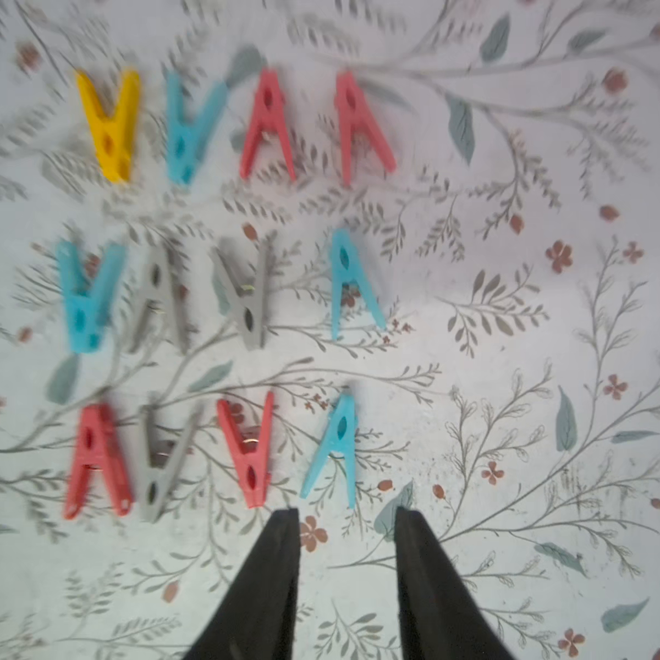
To aim the arm at the grey clothespin seen at <245, 296>, jog it 5.4 cm to the left and 1.2 cm up.
With respect to the gripper tips, the lateral displacement of the teal A-shaped plastic clothespin seen at <340, 436> is 0.4 cm to the left.
In the pointing direction, the distance still to close between the jaws and the grey clothespin seen at <245, 296> is 11.8 cm.
The fingertips would draw level with the teal A-shaped plastic clothespin seen at <340, 436> after a forward move of 9.5 cm.
